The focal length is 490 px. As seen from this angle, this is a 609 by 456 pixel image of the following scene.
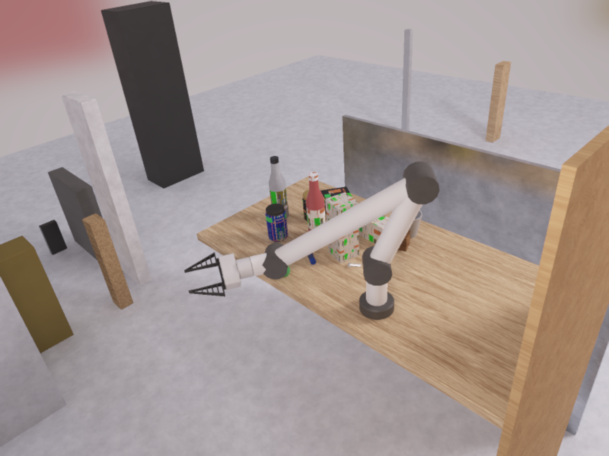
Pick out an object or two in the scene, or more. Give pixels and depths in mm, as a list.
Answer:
- jar [276, 222]: 1599 mm
- bottle [278, 185]: 1692 mm

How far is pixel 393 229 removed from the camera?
45.91 inches

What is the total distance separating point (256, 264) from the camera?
1335 millimetres

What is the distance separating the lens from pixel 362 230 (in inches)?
63.67

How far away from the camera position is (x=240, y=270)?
1323 mm

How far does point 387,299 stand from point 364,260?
0.143m

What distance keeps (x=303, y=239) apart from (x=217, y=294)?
0.274 metres

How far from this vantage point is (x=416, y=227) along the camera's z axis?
62.28 inches

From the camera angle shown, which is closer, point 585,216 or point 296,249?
point 585,216

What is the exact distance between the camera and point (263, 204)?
1.869 metres

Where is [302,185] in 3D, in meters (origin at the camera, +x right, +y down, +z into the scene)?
(-0.008, -0.170, 1.976)

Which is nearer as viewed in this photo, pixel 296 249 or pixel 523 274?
pixel 296 249

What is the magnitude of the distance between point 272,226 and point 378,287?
0.484 metres

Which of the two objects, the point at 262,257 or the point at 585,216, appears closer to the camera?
the point at 585,216

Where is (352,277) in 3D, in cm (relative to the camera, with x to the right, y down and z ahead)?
(14.2, 14.6, 145.8)

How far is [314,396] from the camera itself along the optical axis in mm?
2178

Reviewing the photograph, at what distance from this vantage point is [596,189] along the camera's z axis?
0.802 m

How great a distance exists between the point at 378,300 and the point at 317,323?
1326mm
